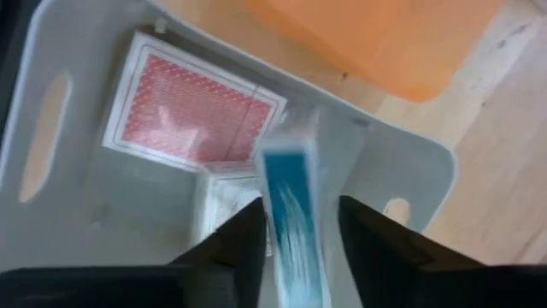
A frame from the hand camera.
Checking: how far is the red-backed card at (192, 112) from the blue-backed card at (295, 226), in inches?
3.8
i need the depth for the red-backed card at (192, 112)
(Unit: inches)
6.3
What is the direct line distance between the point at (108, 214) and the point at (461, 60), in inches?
11.3
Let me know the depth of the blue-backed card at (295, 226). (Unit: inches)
3.8
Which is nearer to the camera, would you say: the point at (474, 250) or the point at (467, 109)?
point at (467, 109)
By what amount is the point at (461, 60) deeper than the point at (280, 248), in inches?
5.1
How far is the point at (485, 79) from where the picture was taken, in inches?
9.5
